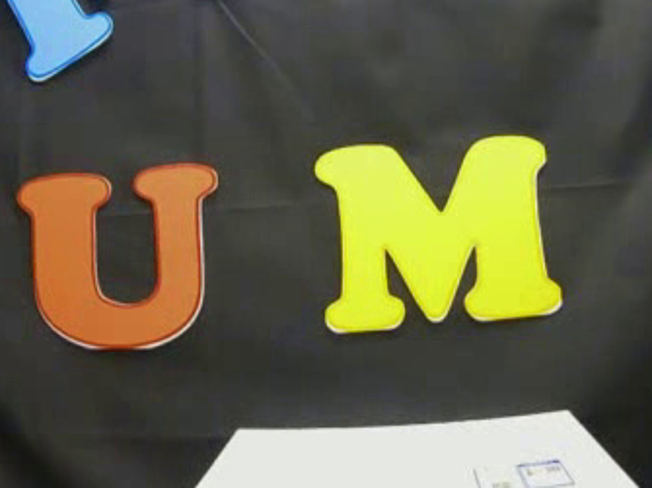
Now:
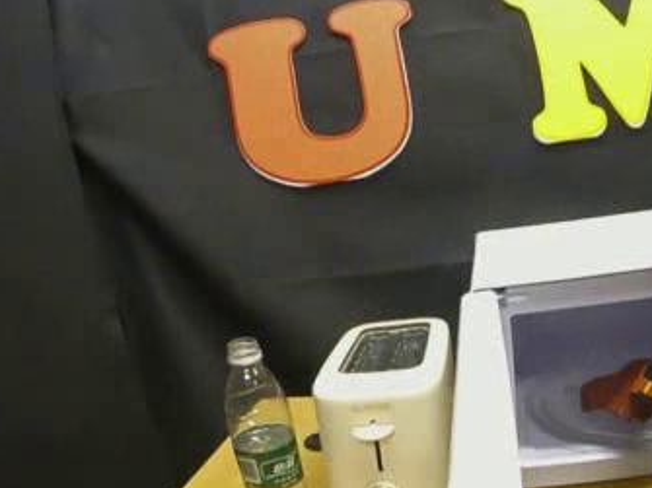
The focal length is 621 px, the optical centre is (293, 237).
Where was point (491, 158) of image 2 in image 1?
[282, 339]
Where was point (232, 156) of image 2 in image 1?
[30, 309]
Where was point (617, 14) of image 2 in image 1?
[436, 197]
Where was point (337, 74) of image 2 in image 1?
[136, 241]
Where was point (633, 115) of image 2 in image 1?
[435, 309]
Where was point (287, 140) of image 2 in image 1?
[81, 301]
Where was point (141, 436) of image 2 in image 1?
out of view
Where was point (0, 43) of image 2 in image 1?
out of view
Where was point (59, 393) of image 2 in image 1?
out of view
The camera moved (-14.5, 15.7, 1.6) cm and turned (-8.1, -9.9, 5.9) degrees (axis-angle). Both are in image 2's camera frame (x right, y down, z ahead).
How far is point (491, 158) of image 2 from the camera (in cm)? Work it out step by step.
Match in image 1: (282, 339)
Lens distortion: too large to triangulate
Estimated depth ≈ 83.6 cm
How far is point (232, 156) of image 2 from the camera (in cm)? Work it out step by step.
Match in image 1: (30, 309)
Lens distortion: too large to triangulate
Estimated depth ≈ 89.9 cm
